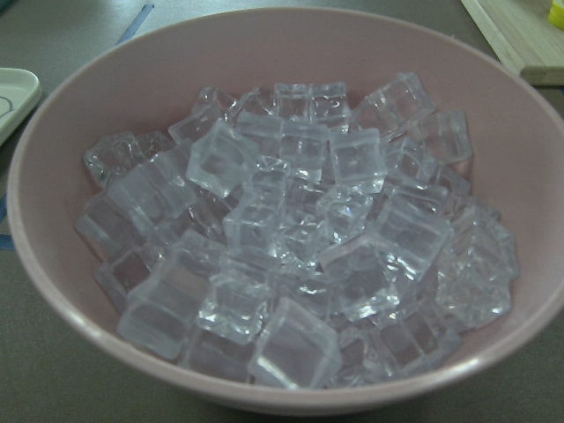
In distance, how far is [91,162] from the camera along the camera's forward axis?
0.172 m

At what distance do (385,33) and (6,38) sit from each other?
0.380 meters

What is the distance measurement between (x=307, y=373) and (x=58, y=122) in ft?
0.435

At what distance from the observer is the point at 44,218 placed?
13.8 centimetres

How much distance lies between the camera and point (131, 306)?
0.441ft

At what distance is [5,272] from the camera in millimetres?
220

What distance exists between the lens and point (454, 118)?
0.199 m

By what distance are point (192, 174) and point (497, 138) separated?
13.6 cm

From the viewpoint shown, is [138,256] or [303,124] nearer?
[138,256]

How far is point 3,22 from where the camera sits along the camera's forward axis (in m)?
0.417

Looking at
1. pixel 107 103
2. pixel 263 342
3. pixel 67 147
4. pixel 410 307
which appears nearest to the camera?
pixel 263 342

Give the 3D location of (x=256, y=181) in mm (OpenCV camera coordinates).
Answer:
(-12, -15, 182)

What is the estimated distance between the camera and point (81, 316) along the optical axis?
0.327ft

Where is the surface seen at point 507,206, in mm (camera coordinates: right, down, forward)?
(94, -3, 172)

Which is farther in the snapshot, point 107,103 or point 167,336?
point 107,103

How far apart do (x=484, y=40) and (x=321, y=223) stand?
13.35 inches

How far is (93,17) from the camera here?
42.5 centimetres

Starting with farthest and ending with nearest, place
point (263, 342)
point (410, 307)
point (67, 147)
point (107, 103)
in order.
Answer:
point (107, 103), point (67, 147), point (410, 307), point (263, 342)

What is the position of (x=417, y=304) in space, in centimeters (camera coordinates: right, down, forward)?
(4.7, 3.2, 14.4)

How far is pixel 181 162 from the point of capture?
179mm

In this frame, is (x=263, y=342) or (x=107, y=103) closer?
(x=263, y=342)

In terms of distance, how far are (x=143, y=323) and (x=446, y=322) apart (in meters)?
0.101

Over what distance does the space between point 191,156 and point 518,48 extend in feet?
1.064
